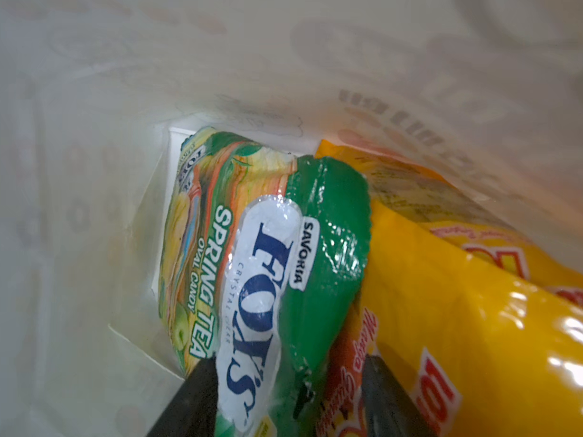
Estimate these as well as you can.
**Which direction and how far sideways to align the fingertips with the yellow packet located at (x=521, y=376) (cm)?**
5.3 cm right

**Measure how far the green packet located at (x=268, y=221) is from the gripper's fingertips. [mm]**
~47 mm

